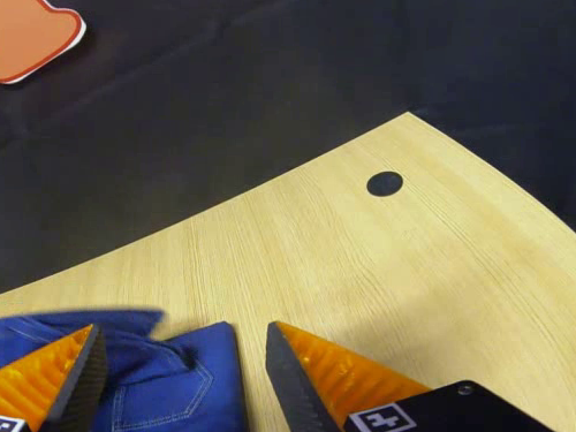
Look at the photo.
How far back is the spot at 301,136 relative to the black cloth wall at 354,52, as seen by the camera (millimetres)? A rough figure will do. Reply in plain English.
It's 83 mm deeper.
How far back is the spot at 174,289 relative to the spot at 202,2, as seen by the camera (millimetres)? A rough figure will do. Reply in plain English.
It's 144 mm deeper.
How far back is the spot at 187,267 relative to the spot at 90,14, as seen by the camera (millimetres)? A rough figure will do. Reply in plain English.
It's 225 mm deeper.
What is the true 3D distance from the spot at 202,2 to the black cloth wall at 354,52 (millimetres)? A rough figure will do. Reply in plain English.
Roughly 248 mm.
